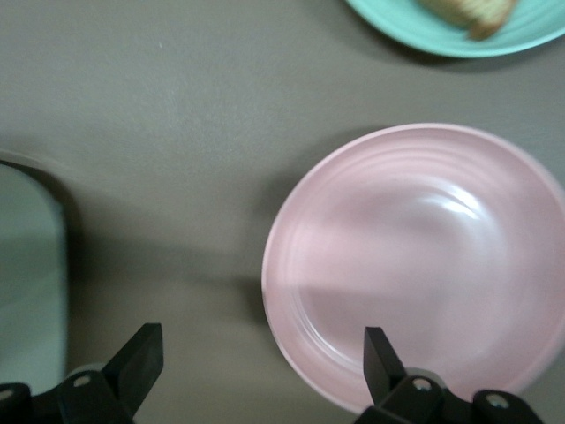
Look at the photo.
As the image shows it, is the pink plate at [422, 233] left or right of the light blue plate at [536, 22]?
left
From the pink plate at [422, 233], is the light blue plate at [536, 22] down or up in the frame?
up
